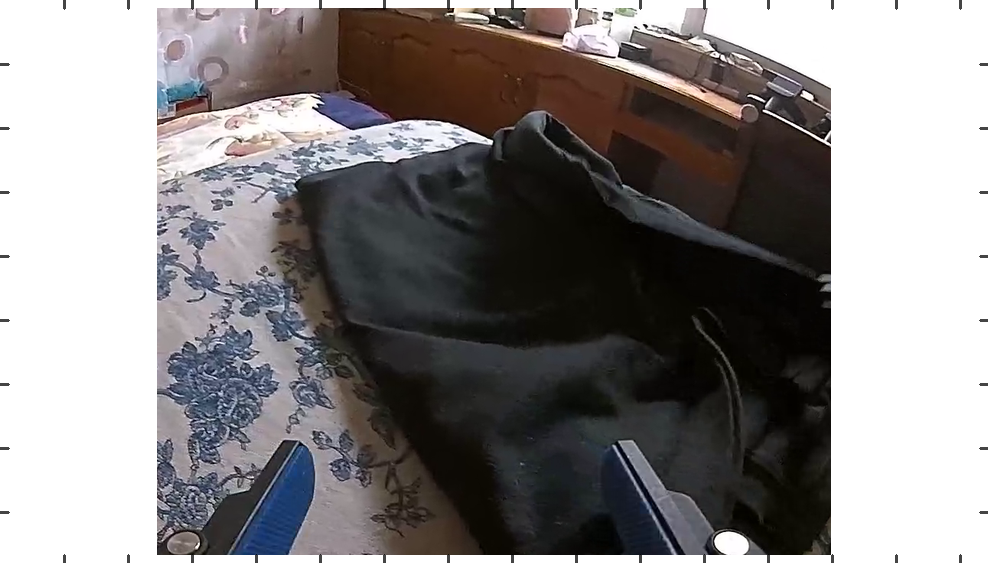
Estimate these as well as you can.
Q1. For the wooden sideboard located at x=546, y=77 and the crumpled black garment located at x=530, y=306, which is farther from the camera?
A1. wooden sideboard

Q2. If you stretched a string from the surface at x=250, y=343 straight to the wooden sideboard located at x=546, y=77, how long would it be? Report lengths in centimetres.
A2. 145.0

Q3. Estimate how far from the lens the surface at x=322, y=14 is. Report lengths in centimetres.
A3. 189.2

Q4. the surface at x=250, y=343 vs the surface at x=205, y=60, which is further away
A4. surface at x=205, y=60

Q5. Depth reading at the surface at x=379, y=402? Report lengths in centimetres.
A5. 19.4

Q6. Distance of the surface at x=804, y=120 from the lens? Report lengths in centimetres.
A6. 118.5

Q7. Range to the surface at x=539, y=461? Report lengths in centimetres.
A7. 16.1

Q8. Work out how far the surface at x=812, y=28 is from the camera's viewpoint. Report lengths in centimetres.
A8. 121.9

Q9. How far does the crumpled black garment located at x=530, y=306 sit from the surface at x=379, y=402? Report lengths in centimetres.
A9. 9.3

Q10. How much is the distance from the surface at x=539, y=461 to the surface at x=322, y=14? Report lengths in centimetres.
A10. 233.2

